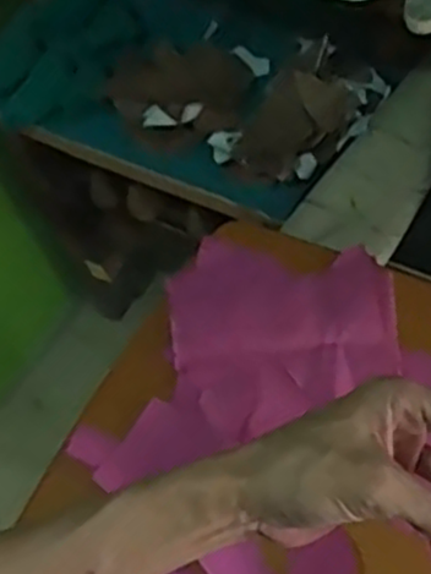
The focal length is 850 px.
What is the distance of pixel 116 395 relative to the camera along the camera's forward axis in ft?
2.733

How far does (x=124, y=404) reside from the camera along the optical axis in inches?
32.80

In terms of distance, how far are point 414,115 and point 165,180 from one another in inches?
12.60

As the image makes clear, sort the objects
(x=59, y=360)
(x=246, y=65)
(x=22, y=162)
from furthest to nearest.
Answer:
(x=59, y=360) → (x=22, y=162) → (x=246, y=65)

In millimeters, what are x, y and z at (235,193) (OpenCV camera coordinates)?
(27, -111, 1080)

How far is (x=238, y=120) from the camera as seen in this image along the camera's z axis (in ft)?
3.707

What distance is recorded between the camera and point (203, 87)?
1152 mm

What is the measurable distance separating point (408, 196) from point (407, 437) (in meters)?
0.583

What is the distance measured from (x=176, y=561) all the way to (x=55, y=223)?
1157mm

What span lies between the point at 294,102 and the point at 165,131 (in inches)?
6.53

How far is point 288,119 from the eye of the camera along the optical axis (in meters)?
1.083

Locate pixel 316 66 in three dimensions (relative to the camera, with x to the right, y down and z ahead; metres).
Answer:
(0.128, -0.269, 1.098)

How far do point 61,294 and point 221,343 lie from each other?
32.52 inches

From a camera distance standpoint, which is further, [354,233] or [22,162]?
[22,162]

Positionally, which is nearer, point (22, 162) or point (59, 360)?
point (22, 162)

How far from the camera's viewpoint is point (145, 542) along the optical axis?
39.5 cm

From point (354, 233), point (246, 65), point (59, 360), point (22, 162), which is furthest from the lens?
point (59, 360)

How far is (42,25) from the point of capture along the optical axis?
4.275ft

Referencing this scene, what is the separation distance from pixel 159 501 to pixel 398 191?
2.109ft

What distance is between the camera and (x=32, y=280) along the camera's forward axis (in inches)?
60.80

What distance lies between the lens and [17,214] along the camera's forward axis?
1.485 meters

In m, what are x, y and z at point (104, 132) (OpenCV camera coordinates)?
(-0.138, -0.193, 1.170)
